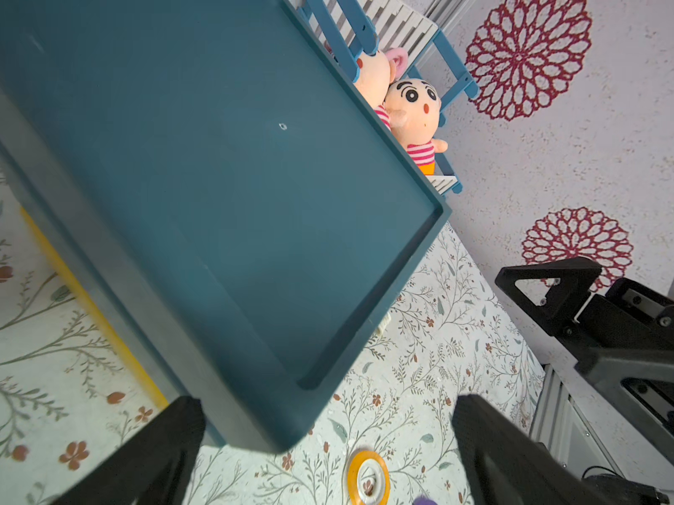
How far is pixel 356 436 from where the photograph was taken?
33.2 centimetres

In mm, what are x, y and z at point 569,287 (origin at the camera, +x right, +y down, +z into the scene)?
(197, 27, 240)

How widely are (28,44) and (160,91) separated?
0.128ft

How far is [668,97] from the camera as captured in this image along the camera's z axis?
1.471 feet

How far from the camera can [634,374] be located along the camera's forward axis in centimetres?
14.4

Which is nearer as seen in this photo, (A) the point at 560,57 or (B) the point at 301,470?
(B) the point at 301,470

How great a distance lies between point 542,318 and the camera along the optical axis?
0.250 meters

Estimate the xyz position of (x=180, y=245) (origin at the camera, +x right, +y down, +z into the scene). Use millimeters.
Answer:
(-52, -2, 94)

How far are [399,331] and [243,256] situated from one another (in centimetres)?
37.1

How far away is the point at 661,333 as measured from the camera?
0.212 metres

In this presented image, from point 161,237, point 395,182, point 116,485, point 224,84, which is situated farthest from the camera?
point 395,182

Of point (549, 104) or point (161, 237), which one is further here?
point (549, 104)

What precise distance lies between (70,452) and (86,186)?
0.230 metres

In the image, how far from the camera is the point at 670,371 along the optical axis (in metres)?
0.139

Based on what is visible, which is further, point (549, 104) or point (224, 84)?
point (549, 104)

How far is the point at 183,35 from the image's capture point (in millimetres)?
138

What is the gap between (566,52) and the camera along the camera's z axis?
1.661ft

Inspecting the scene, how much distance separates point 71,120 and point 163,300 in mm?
64

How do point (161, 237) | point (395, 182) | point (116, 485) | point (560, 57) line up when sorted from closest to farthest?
point (116, 485) → point (161, 237) → point (395, 182) → point (560, 57)

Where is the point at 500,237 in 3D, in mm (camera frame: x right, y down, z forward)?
(384, -32, 667)

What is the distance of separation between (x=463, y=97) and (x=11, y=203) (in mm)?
746

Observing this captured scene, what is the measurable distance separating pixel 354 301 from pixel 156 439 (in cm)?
8.2

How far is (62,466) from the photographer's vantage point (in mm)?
204
